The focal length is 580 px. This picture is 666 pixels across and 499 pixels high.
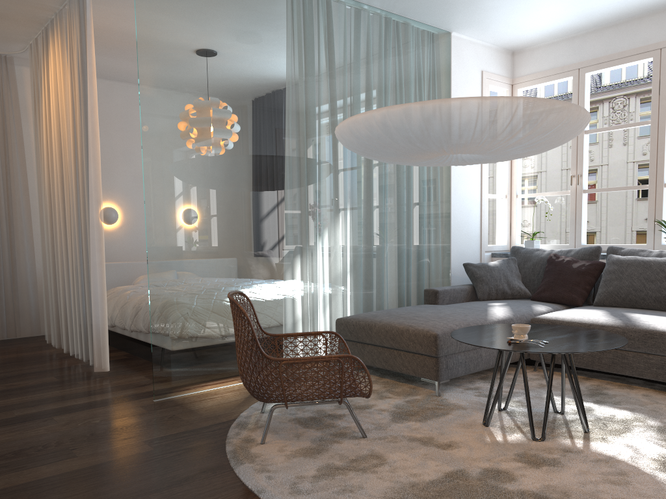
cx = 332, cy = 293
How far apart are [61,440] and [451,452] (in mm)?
1916

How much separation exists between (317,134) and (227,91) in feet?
2.50

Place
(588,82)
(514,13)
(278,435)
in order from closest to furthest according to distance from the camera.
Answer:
1. (278,435)
2. (514,13)
3. (588,82)

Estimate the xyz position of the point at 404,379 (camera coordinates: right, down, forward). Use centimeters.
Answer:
(50, 60, 398)

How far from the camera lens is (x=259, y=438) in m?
2.83

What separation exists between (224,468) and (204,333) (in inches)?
54.9

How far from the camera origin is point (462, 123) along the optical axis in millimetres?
2818

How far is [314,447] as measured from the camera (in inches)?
106

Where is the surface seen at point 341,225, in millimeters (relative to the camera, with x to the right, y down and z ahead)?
(63, -517, 4439)

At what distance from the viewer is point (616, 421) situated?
2996 millimetres

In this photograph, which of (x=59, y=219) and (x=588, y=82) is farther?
(x=588, y=82)

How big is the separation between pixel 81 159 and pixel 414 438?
10.3 ft

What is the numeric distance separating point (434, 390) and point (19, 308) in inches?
169

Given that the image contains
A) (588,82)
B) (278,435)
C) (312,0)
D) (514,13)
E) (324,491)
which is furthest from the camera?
(588,82)

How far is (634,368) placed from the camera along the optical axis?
3.54 metres

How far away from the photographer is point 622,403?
10.8ft

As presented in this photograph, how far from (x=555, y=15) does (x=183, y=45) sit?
3.11 m

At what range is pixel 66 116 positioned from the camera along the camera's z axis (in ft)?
14.7

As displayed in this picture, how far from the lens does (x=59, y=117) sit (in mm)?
4622

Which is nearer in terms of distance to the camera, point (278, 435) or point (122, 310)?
point (278, 435)

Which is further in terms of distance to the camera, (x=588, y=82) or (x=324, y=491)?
(x=588, y=82)

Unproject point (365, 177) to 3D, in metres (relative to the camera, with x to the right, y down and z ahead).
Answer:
(0.26, -0.92, 4.57)

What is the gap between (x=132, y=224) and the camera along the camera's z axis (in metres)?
6.71
